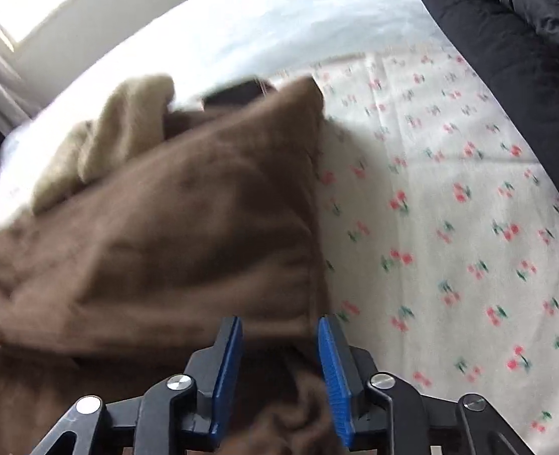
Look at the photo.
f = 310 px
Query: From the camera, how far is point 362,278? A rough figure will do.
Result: 177mm.
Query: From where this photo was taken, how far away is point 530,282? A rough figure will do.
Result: 132mm.
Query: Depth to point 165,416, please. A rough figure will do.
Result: 58mm.
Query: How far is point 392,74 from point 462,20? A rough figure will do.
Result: 113mm.
